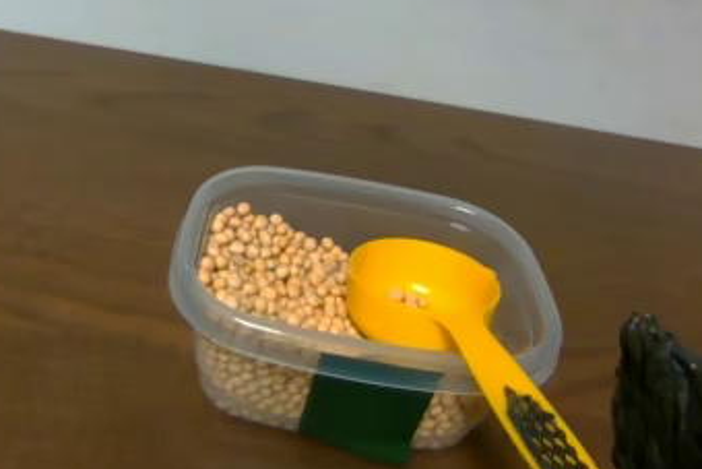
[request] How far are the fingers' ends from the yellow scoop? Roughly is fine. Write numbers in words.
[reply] One hundred eighty millimetres.
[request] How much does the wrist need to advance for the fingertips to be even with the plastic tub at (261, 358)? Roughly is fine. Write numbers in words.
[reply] One hundred twenty-one millimetres.
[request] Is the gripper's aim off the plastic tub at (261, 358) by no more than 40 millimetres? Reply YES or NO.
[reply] NO.
